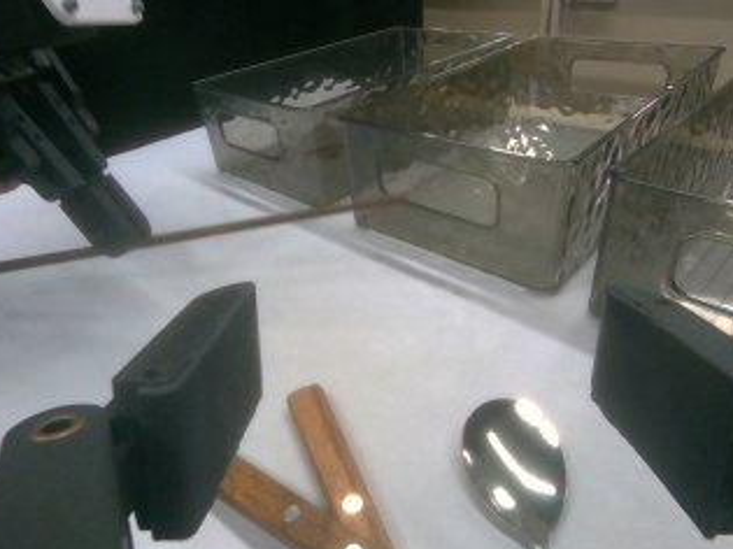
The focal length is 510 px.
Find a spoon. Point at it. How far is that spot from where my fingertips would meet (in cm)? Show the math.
Where the fingertips would meet: pixel (420, 308), depth ≈ 11.2 cm
Spoon: pixel (513, 454), depth ≈ 18.5 cm
Ahead = object depth − fingertip depth = 18.5 − 11.2 = 7.3 cm
Right of the fingertips ≈ 4.0 cm
Down from the fingertips ≈ 5.8 cm
Total distance = √(ahead² + right² + down²) = √(7.3² + 4.0² + 5.8²) = 10.1 cm
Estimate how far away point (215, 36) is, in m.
0.637
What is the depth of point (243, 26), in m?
0.658
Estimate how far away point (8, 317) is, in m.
0.299
